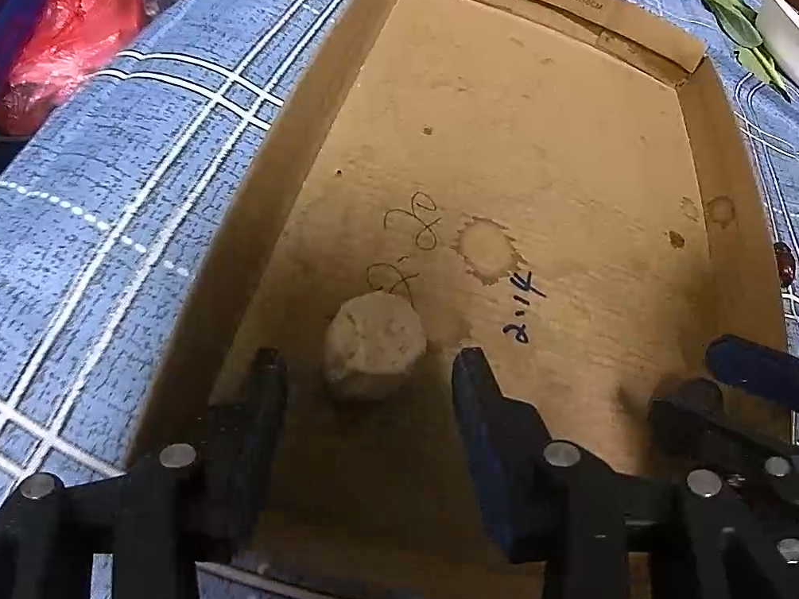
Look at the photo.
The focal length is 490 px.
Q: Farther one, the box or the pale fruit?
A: box
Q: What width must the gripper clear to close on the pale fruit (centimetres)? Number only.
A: 2.6
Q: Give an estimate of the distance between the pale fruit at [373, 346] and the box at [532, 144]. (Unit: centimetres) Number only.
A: 13.5
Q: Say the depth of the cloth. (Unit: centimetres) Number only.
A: 14.5
